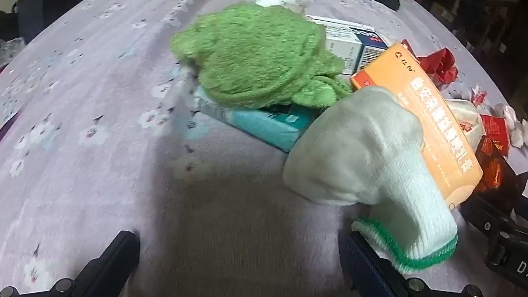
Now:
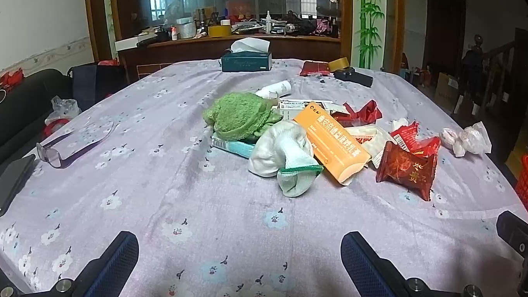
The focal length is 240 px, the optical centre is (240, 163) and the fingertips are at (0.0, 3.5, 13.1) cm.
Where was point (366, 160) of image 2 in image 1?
[477, 181]
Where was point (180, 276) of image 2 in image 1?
out of view
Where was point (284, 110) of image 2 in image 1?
[327, 40]
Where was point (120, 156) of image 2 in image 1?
[40, 143]
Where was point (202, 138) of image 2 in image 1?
[175, 100]
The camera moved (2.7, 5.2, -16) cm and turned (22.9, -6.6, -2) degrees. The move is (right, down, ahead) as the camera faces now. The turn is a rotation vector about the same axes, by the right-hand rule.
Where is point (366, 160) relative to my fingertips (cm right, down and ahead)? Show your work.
In image 1: (477, 181)
Lens distortion: too large to triangulate
Depth ≈ 22.3 cm
Right of the camera ≈ 13.0 cm
Down from the camera ≈ -0.4 cm
From the fingertips = (right, down, depth) - fingertips = (13.0, -0.4, 22.3) - (0.0, 3.5, 13.1) = (13.0, -3.9, 9.2) cm
Between the fingers? no
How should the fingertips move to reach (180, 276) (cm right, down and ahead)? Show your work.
In image 1: out of view, so can't triangulate
Depth ≈ 16.0 cm
Right of the camera ≈ -4.4 cm
Down from the camera ≈ 8.4 cm
From the fingertips = (right, down, depth) - fingertips = (-4.4, 8.4, 16.0) - (0.0, 3.5, 13.1) = (-4.4, 4.9, 2.9) cm
Between the fingers? no
